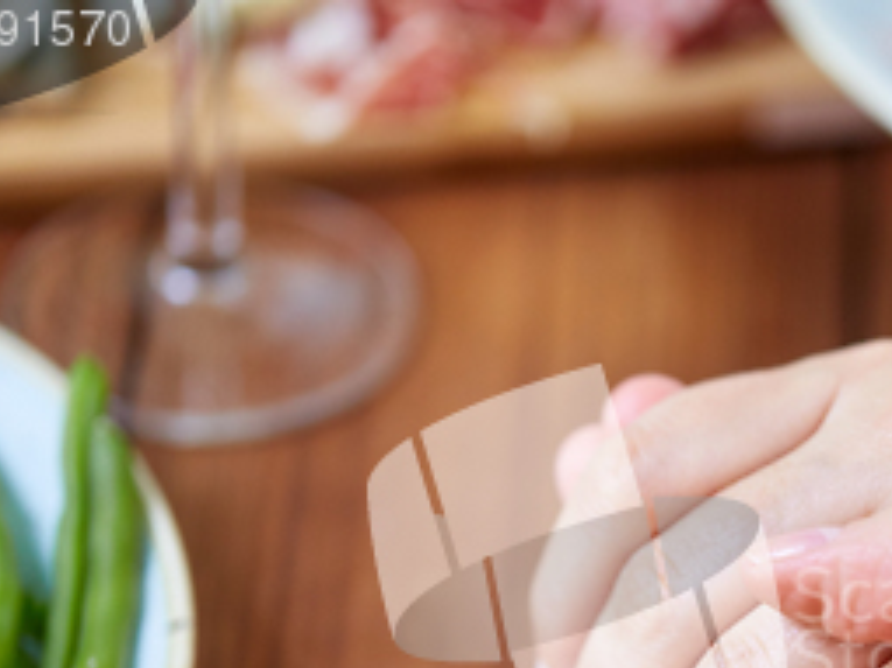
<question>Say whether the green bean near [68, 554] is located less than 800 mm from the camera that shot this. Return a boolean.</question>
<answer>true</answer>
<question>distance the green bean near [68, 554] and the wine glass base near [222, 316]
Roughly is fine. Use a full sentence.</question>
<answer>The distance of the green bean near [68, 554] from the wine glass base near [222, 316] is about 98 mm.</answer>
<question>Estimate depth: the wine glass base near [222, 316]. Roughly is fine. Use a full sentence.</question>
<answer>The estimated depth of the wine glass base near [222, 316] from the camera is 458 mm.</answer>
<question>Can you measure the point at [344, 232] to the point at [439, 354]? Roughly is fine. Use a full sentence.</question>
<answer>The distance from the point at [344, 232] to the point at [439, 354] is 42 mm.</answer>
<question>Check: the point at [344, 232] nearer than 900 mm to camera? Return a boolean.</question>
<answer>true</answer>
